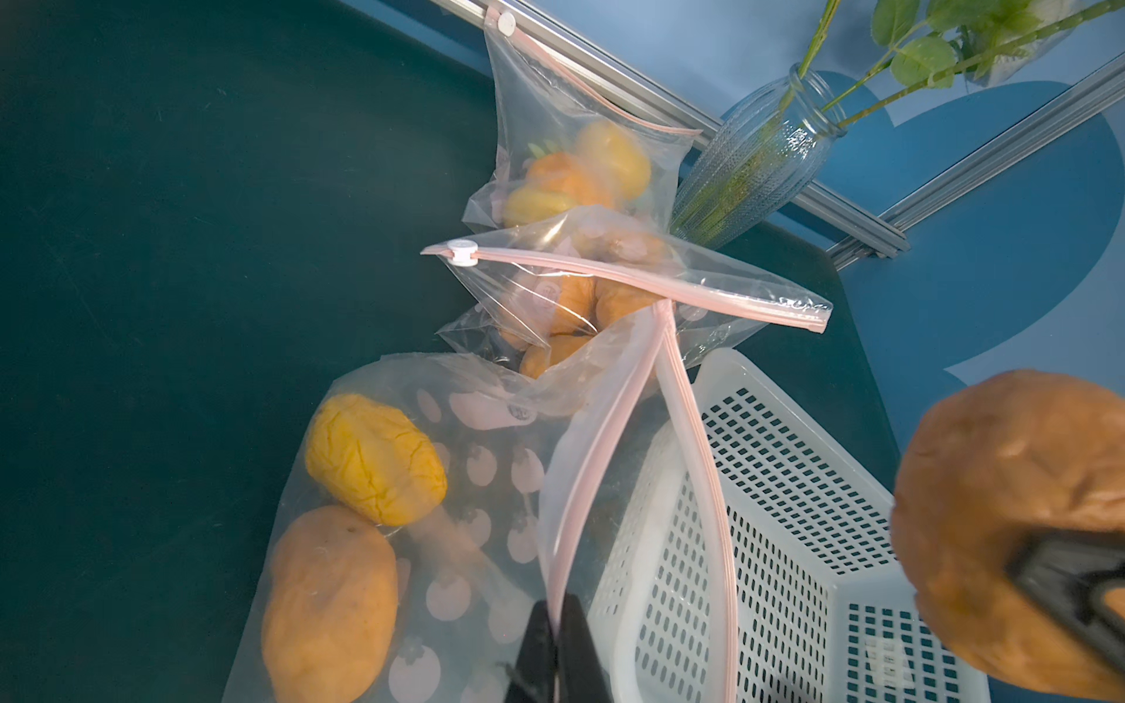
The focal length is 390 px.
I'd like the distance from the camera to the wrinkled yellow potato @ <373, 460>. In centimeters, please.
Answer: 19.9 cm
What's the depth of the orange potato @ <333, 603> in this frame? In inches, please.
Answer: 7.0 in
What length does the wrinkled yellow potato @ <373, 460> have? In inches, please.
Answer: 3.1 in
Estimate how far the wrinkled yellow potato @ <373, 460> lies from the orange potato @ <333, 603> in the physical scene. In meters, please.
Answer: 0.061 m
